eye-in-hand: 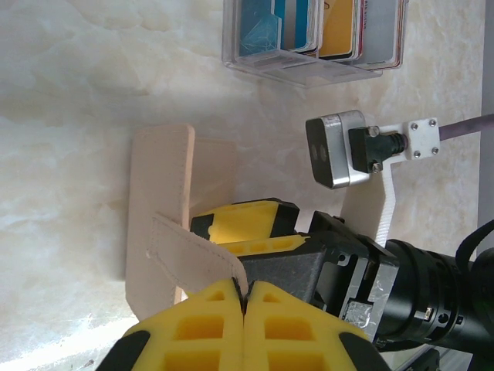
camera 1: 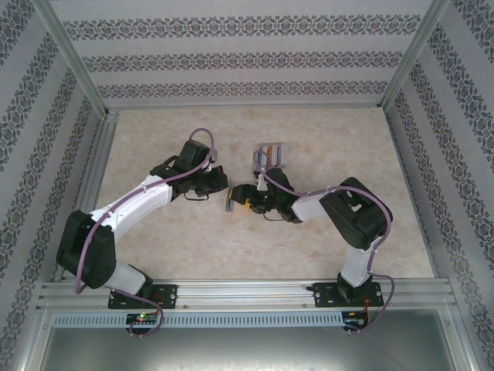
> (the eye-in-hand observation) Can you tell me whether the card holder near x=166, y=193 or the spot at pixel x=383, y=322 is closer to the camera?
card holder near x=166, y=193
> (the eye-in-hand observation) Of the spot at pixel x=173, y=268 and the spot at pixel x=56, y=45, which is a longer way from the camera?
spot at pixel x=56, y=45
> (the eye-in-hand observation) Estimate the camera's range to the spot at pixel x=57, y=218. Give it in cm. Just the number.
17.8
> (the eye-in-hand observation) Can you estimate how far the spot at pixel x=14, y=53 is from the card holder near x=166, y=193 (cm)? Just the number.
11.7
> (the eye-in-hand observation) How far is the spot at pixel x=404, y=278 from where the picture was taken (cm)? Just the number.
16.6
